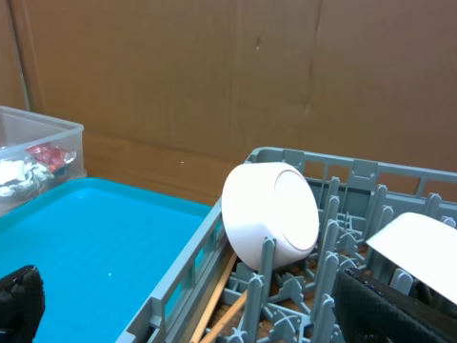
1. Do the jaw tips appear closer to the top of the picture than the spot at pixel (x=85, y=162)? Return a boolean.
False
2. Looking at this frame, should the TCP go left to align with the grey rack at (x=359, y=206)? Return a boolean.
False
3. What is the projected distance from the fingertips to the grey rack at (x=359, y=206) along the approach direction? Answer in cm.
30.8 cm
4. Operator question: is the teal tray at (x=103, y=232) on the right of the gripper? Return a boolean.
False
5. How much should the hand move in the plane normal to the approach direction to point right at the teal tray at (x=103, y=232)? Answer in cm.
Left: 12.2 cm and down: 18.9 cm
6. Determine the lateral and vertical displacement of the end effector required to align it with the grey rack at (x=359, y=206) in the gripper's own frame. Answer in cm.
Right: 24.2 cm and down: 15.8 cm
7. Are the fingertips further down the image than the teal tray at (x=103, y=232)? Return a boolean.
True
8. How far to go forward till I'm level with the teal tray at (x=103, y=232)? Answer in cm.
28.8 cm
